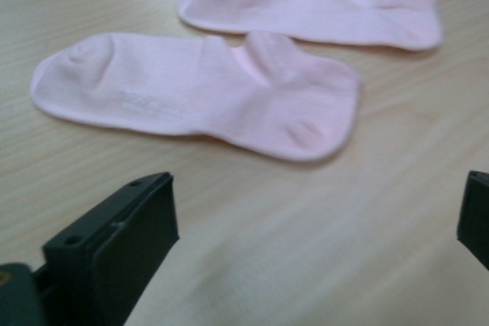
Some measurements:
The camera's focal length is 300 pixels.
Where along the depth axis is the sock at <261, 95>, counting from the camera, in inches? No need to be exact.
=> Estimated at 7 inches.
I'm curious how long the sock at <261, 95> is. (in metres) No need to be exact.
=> 0.19 metres end to end.
